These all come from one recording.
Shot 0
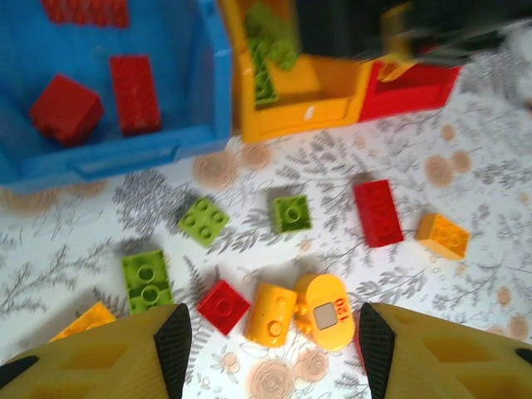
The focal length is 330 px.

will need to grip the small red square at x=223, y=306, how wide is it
0.033 m
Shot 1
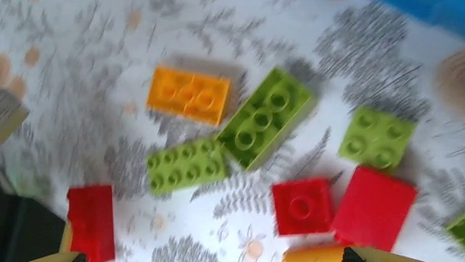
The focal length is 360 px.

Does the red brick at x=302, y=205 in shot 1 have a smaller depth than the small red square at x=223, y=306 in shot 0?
Yes
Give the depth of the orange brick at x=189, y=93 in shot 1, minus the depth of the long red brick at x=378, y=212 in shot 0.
-0.060 m
